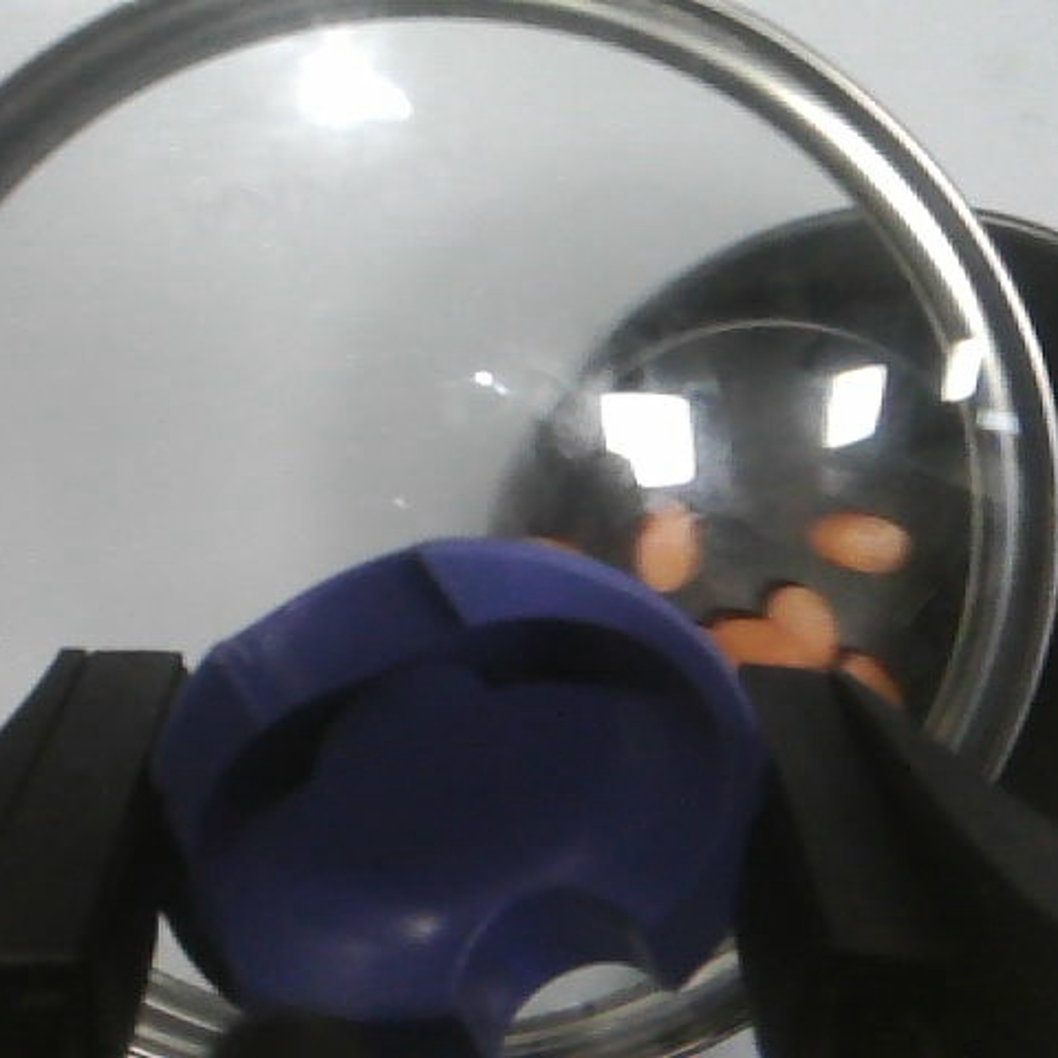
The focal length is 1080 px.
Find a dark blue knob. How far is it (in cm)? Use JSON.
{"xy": [463, 781], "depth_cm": 9.5}
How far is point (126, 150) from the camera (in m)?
0.310
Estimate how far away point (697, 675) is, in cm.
9.0
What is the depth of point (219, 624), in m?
0.310
